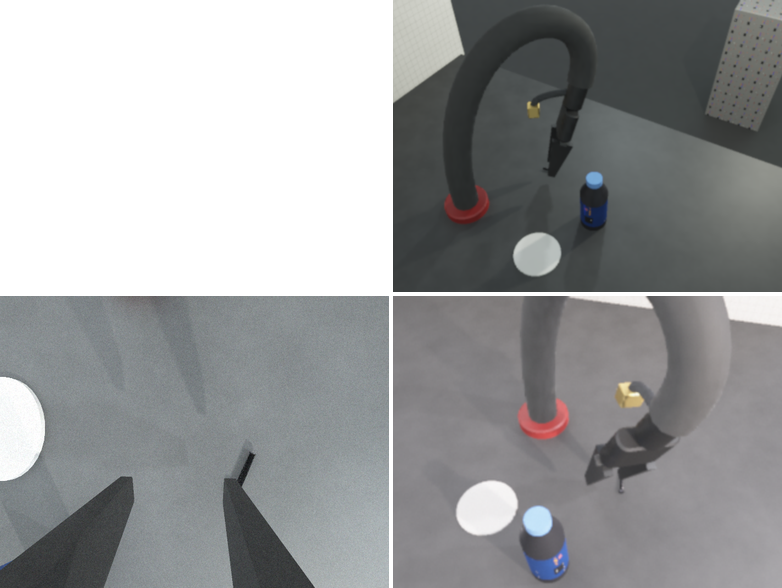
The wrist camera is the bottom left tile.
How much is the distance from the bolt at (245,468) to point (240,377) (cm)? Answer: 6.2 cm
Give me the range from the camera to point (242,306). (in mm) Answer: 164 mm
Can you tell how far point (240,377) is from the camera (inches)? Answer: 6.4 in
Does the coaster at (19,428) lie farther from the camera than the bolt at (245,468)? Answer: Yep
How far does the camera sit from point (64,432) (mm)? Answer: 198 mm
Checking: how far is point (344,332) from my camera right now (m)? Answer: 0.148 m
